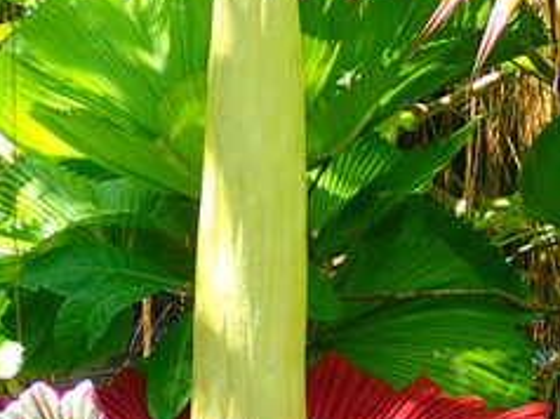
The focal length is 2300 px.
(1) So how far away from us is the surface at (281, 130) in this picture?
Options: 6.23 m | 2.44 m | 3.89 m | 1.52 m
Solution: 3.89 m
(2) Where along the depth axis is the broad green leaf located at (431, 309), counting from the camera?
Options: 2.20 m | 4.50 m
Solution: 4.50 m
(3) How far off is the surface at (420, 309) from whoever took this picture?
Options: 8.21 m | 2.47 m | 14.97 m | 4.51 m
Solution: 4.51 m
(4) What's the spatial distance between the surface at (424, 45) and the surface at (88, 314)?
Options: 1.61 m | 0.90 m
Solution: 0.90 m
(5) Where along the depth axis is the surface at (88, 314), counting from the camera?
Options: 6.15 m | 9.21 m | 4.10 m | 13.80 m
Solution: 4.10 m
